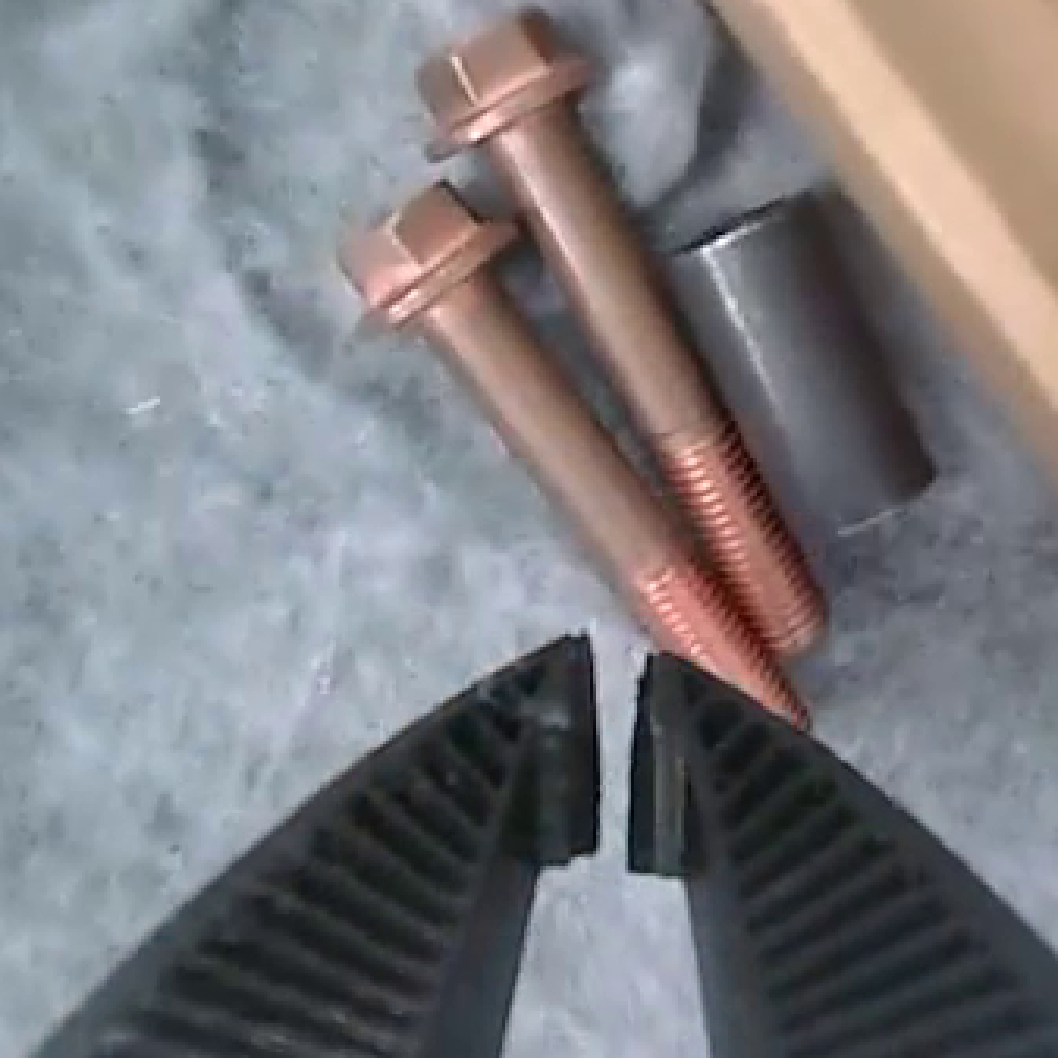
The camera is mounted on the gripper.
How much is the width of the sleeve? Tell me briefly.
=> It's about 1.8 cm across.
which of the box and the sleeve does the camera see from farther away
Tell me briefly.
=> Farther: the sleeve
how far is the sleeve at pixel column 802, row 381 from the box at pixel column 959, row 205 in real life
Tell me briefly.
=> About 3.6 cm apart.
